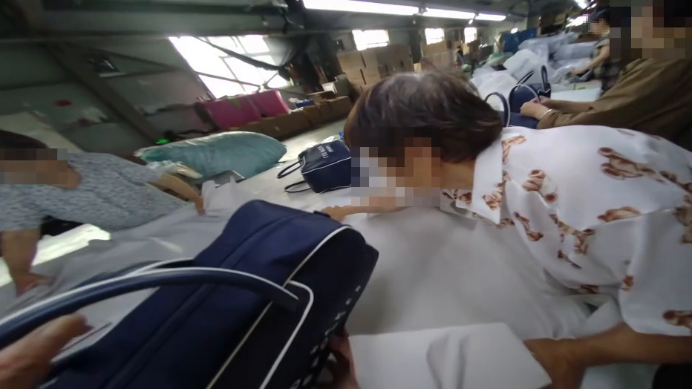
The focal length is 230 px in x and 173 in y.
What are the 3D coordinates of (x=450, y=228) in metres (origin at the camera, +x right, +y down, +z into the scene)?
(0.335, 0.146, 0.690)

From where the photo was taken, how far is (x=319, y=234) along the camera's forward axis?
31.5 cm

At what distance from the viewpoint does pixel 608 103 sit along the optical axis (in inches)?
19.37

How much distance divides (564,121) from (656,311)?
71.8 cm

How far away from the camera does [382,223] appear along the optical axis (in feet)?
2.728

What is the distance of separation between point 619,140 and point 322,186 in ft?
3.526

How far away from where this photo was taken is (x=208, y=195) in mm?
1331

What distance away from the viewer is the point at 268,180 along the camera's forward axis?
58.96 inches

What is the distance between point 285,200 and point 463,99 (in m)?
1.202

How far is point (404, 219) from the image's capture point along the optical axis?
80.6cm

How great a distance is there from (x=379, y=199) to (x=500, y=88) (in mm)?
1515

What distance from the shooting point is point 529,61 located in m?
1.880

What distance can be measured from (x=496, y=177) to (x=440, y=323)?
0.449 meters

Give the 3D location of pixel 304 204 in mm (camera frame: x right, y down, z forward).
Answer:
(-202, 67, 1253)

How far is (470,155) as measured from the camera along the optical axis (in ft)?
0.981

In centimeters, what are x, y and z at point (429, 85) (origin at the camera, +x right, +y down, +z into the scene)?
(10.5, -18.3, 28.3)

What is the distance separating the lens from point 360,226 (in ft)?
2.787

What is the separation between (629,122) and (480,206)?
64.1 centimetres
